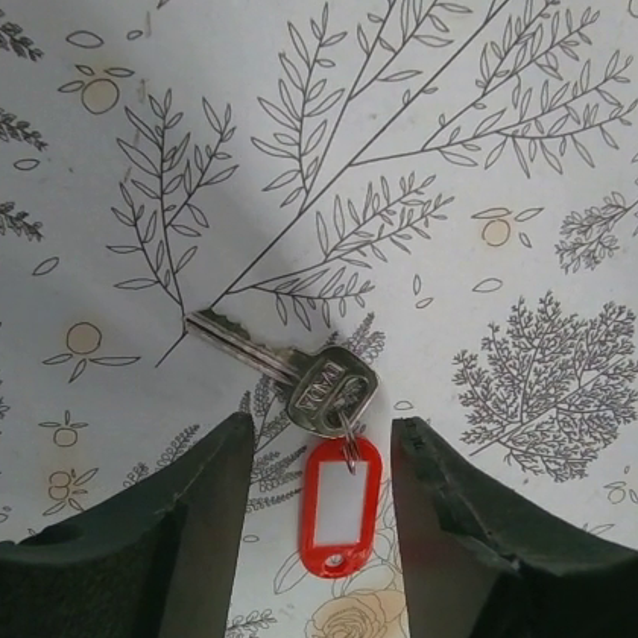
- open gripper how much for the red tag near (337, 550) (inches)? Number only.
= 0.9
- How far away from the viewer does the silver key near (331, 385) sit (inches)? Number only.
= 6.3
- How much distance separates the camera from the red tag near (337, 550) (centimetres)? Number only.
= 17.8
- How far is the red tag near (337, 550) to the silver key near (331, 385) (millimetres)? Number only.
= 54
